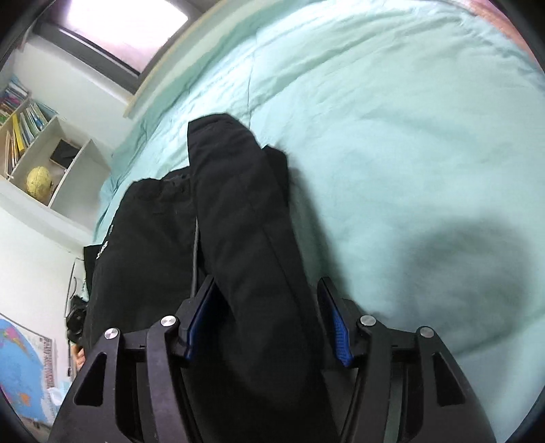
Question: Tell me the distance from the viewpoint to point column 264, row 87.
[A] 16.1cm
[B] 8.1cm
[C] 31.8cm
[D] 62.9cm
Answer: C

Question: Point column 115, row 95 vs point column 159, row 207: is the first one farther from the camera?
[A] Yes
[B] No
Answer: A

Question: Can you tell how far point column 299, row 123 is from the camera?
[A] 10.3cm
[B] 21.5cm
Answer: B

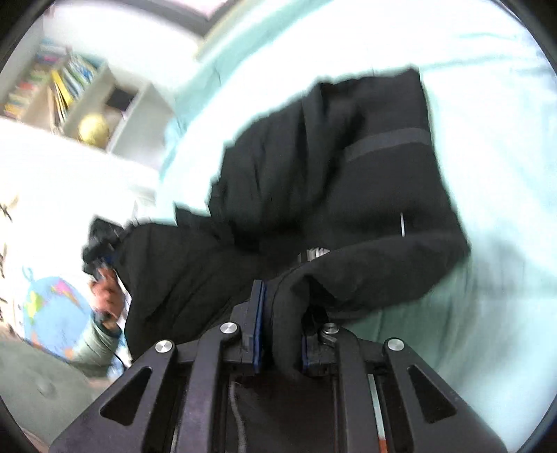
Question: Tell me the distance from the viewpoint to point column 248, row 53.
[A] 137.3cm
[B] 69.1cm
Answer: B

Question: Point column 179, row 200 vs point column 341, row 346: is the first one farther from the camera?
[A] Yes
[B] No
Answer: A

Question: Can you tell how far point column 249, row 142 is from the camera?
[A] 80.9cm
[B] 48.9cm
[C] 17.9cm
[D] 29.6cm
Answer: D

